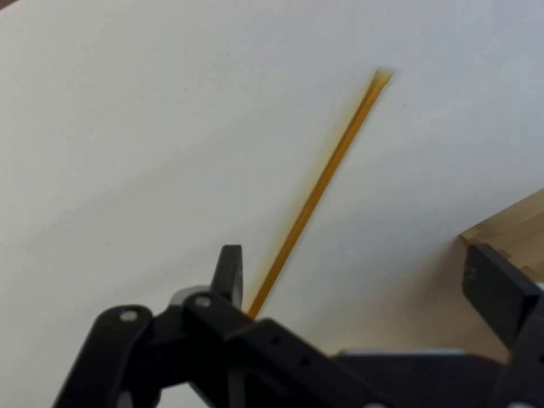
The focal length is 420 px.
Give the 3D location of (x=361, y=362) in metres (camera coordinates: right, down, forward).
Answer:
(0.020, 0.035, 0.092)

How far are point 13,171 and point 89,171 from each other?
0.117 ft

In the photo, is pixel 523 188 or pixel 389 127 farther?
pixel 523 188

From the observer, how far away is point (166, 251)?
0.227 meters

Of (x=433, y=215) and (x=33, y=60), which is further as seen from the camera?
(x=433, y=215)

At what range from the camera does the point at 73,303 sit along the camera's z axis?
233mm

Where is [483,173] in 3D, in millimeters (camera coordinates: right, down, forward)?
(117, -17, 228)

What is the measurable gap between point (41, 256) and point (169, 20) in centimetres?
13.8

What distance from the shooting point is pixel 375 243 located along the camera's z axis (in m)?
0.237

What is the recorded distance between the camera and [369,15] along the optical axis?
194 millimetres

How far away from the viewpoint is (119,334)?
0.101m

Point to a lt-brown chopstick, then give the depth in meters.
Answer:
[317,194], 0.221 meters

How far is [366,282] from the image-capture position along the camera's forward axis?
0.807 feet

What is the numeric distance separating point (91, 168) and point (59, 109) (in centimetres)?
3.1

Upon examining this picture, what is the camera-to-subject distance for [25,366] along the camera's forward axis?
0.802ft

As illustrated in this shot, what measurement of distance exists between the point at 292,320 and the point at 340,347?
3.9 cm

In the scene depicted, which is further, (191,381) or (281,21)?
(281,21)

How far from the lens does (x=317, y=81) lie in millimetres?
203
